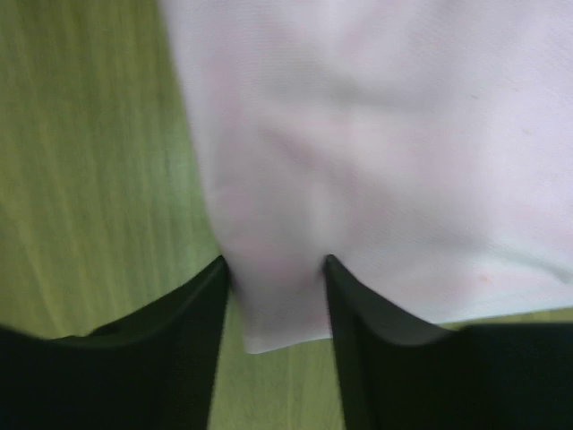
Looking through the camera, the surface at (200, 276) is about 0.12 metres away.
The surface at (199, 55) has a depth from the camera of 0.13 metres.
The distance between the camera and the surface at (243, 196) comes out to 0.14 metres.
